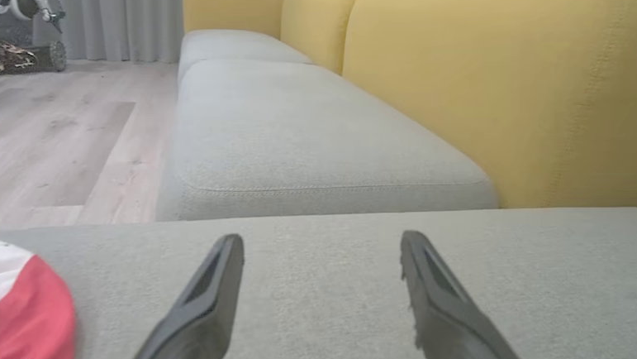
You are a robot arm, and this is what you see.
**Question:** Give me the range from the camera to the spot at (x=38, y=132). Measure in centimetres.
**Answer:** 167.6 cm

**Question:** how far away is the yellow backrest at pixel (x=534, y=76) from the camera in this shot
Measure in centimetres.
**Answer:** 68.8 cm

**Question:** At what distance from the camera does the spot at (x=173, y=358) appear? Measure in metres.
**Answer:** 0.068 m

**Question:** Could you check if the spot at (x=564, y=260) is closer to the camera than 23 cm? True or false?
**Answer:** false

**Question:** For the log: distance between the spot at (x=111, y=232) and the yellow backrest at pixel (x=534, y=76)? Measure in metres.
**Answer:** 0.678 m

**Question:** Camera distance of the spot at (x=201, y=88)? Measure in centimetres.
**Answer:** 105.2 cm

